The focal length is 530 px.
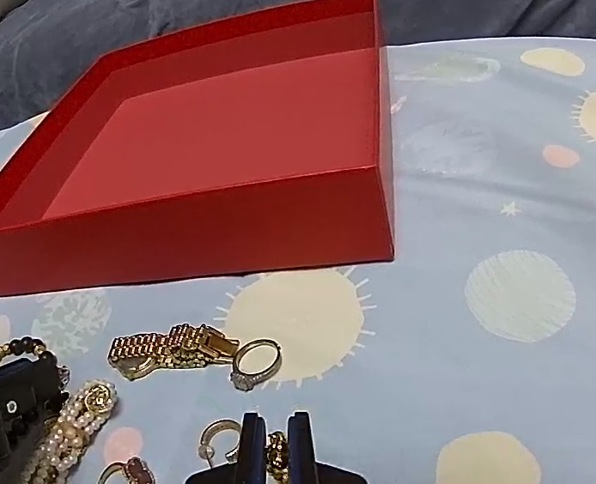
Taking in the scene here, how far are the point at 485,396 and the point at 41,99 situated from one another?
1028mm

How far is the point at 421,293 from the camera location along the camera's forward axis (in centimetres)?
21.4

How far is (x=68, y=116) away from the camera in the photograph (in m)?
0.375

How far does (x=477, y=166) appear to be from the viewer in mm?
262

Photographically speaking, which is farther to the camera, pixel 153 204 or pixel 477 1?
pixel 477 1

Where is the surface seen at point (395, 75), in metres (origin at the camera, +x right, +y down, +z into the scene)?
(0.068, -0.117, 0.354)

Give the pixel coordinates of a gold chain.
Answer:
(277, 450)

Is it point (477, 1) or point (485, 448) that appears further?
point (477, 1)

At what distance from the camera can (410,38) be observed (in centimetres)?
75.4

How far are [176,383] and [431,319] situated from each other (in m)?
0.107

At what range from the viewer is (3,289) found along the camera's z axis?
0.280 metres

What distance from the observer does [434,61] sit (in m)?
0.360

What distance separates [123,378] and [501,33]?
28.79 inches

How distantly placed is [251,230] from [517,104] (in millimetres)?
188

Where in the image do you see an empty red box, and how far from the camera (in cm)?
[190,232], 23.1 cm

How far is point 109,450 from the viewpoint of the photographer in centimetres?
19.1

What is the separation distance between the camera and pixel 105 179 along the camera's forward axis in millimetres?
351

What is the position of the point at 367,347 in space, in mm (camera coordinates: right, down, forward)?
(27, 41, 201)

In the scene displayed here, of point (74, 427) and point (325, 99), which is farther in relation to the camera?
point (325, 99)
